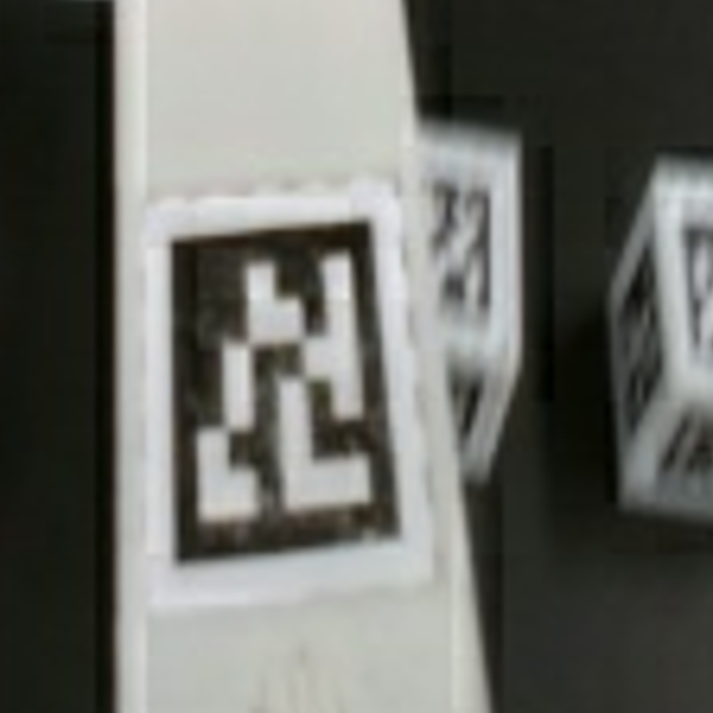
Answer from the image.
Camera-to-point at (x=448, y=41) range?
23.6 cm

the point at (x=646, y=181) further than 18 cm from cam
Yes

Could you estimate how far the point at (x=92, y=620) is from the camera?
19.4 cm

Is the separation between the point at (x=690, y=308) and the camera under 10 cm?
No

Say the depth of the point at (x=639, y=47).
24.1 cm

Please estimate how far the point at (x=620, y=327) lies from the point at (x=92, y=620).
11.4 cm

